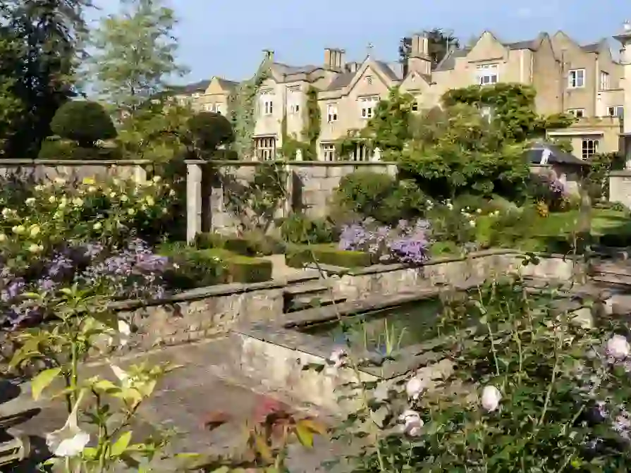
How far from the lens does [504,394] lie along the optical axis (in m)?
3.28

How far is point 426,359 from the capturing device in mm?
7106

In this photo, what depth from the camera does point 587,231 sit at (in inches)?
239

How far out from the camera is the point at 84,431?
1.92 metres

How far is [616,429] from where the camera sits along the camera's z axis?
3.29m

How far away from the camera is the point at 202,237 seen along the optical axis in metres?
16.6

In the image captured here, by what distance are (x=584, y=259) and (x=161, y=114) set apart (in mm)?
15793

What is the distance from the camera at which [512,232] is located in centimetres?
1895

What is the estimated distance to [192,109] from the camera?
1988 centimetres

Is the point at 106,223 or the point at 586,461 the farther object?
the point at 106,223

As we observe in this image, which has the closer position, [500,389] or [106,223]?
[500,389]

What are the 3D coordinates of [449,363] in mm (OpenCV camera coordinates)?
(1477, 1399, 7874)

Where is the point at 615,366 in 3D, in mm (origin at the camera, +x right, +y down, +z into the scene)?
(1506, 656, 3549)

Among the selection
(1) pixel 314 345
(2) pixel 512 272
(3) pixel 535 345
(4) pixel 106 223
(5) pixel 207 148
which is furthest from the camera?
(5) pixel 207 148

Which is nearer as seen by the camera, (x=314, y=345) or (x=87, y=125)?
(x=314, y=345)

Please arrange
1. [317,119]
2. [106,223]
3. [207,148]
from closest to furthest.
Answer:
1. [106,223]
2. [207,148]
3. [317,119]

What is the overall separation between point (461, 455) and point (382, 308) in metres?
9.02

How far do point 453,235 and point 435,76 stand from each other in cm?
2386

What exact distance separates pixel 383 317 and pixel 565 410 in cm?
856

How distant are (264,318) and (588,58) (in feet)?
117

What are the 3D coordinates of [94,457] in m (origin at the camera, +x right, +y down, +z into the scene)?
(-0.60, 0.60, 1.99)

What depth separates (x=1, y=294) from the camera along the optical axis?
9046 mm

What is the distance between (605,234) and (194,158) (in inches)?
490
